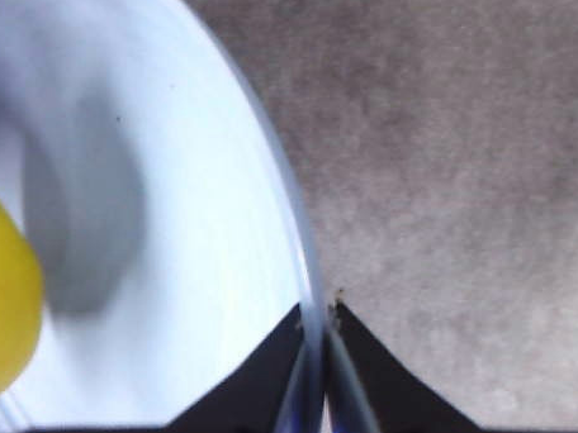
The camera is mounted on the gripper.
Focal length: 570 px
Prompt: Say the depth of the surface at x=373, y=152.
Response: 23 cm

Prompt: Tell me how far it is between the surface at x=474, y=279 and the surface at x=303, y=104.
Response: 11 cm

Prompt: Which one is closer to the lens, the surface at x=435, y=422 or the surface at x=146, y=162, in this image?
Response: the surface at x=435, y=422

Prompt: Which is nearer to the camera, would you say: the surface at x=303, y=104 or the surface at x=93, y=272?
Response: the surface at x=93, y=272

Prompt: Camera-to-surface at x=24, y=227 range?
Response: 22 cm

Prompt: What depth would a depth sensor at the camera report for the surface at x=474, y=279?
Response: 21 cm

